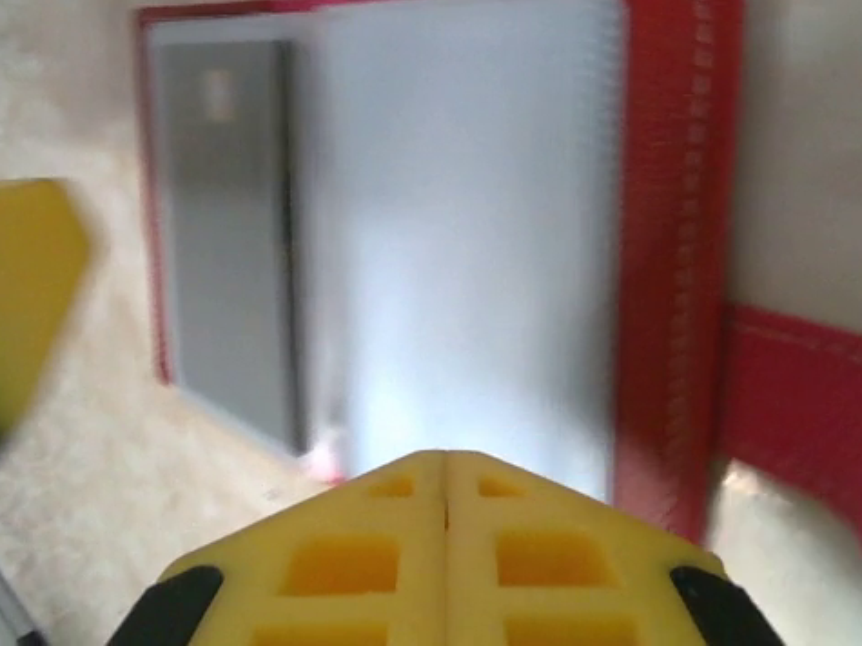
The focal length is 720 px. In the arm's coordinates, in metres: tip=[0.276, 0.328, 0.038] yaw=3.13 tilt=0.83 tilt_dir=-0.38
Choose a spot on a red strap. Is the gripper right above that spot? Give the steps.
Red strap: pixel (833, 411)
Where the gripper would land: (535, 441)
Offset right in the image ≈ 0.037 m
Offset up in the image ≈ 0.013 m
Image right, in the arm's axes = (cos(yaw), sin(yaw)) = (cos(3.13), sin(3.13)) = (-1.000, 0.012)
Image up, in the arm's axes = (-sin(yaw), cos(yaw)) = (-0.012, -1.000)
Move = offset right × image right + offset up × image up = 0.037 × (-1.000, 0.012) + 0.013 × (-0.012, -1.000) = (-0.037, -0.013) m
Target = tip + move = (0.276, 0.328) + (-0.037, -0.013) = (0.239, 0.315) m
Distance to move = √((-0.037)² + (-0.013)²) = 0.039 m
Lined up (within 0.02 m)? 0.039 ≥ 0.02, so no
